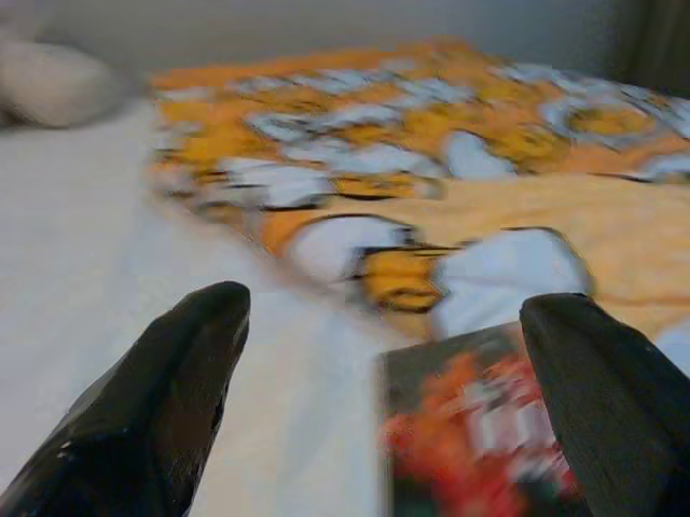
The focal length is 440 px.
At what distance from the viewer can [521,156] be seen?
560 mm

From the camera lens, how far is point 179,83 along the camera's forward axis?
0.909 m

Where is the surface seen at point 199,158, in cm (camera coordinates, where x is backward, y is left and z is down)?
(-57.6, 19.9, -13.2)

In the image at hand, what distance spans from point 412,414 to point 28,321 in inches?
13.79

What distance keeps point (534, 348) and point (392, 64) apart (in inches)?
38.82

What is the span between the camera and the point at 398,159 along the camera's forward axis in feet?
1.911

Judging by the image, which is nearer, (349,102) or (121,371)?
(121,371)

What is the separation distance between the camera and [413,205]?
1.400ft

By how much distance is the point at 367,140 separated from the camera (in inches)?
25.54

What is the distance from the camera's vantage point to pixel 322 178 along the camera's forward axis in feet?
1.519

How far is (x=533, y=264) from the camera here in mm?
335

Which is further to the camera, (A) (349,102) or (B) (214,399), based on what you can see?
(A) (349,102)

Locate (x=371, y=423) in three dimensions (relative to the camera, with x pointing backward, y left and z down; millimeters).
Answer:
(-278, -14, 106)

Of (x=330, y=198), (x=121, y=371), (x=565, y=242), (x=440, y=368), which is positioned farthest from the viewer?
(x=330, y=198)

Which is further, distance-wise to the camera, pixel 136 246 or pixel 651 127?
pixel 651 127

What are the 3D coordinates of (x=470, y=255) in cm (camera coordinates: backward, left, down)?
(-34.9, -9.6, -0.2)

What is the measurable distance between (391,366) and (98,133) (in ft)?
2.548

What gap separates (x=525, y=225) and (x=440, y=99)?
0.481 m

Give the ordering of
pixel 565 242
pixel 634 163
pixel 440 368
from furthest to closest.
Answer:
pixel 634 163
pixel 565 242
pixel 440 368

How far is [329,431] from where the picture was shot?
27.7 cm

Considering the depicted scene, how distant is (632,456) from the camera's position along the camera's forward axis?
6.5 cm

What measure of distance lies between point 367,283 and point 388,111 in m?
0.482

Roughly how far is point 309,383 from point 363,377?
0.126ft
